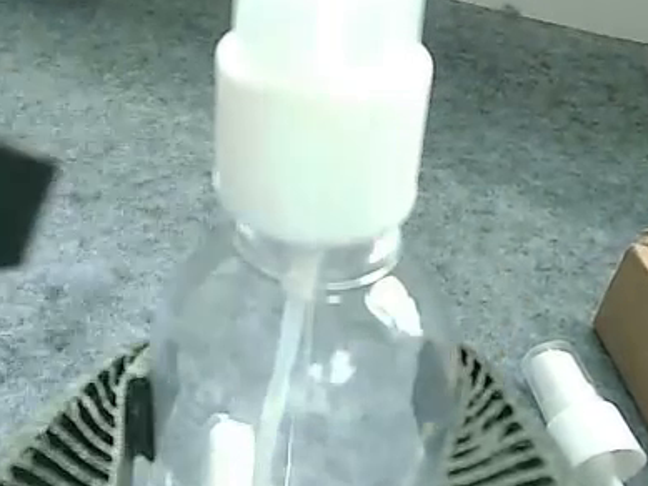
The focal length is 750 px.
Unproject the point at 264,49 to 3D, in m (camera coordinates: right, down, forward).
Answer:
(-0.006, -0.018, 0.069)

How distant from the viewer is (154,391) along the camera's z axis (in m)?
0.105

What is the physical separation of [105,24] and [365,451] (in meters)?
0.337

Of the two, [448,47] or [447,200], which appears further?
[448,47]

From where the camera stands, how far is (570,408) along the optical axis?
0.226m

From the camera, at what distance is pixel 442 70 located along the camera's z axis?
0.378 metres

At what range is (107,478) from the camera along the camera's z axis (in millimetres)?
89

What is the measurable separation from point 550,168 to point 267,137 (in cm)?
28.2

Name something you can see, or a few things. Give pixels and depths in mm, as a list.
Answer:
- held bottle (299, 426): 90 mm
- white sprayer (328, 44): 66 mm

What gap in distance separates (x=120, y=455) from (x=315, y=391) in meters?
0.026

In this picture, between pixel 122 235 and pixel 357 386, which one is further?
pixel 122 235

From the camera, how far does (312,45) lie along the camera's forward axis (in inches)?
2.62

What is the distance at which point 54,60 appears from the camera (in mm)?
351

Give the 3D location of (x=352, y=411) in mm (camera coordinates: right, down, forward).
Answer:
(3, 20, 90)

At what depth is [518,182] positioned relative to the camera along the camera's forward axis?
32.4cm

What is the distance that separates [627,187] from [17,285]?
0.249 m

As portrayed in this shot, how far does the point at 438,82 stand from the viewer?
37.1 cm

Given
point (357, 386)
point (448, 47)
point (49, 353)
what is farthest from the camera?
point (448, 47)
